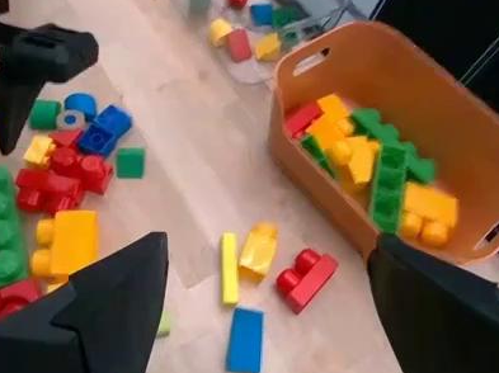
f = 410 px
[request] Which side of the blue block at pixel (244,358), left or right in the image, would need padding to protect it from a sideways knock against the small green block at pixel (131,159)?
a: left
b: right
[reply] a
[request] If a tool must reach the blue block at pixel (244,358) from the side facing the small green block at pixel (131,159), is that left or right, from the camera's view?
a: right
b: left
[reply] b
